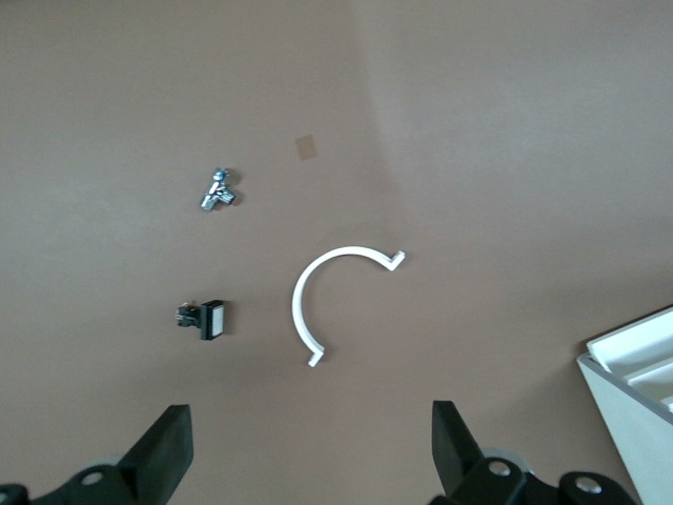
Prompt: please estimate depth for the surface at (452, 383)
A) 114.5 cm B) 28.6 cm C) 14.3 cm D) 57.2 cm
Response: D

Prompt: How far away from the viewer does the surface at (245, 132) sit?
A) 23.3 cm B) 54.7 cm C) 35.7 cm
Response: B

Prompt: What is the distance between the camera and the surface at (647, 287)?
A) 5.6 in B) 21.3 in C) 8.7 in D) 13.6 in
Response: B

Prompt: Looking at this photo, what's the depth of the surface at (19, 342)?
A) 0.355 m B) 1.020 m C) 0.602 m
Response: C

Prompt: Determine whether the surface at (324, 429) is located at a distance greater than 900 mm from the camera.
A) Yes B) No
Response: B

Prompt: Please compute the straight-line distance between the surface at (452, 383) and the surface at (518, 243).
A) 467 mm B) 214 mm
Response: B

